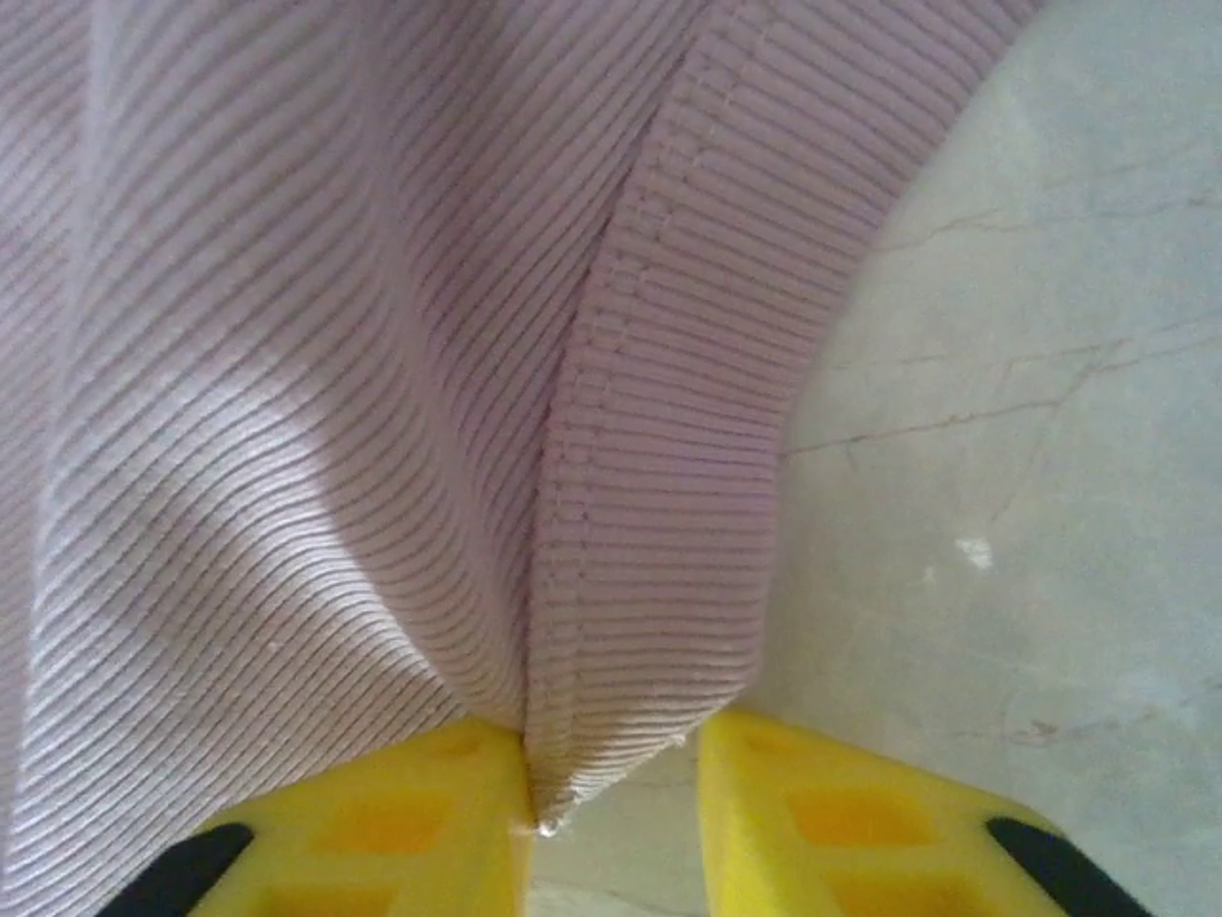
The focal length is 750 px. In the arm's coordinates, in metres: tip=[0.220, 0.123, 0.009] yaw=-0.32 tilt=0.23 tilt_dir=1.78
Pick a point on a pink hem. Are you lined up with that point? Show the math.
Pink hem: pixel (659, 497)
Spot straight below the gripper: (614, 744)
Gap right in the picture: about 0.005 m
Gap up in the picture: about 0.032 m
Picture right, in the arm's axes = (cos(yaw), sin(yaw)) = (cos(-0.32), sin(-0.32)) = (0.949, -0.315)
Picture up, in the arm's axes = (-sin(yaw), cos(yaw)) = (0.315, 0.949)
Move = gap right * picture right + gap up * picture up = 0.005 * (0.949, -0.315) + 0.032 * (0.315, 0.949) = (0.015, 0.029) m
Target = tip + move = (0.220, 0.123) + (0.015, 0.029) = (0.235, 0.152) m
Distance to move = sqrt(0.015^2 + 0.029^2) = 0.033 m
Lined up (within 0.02 m)? 0.033 >= 0.02, so no
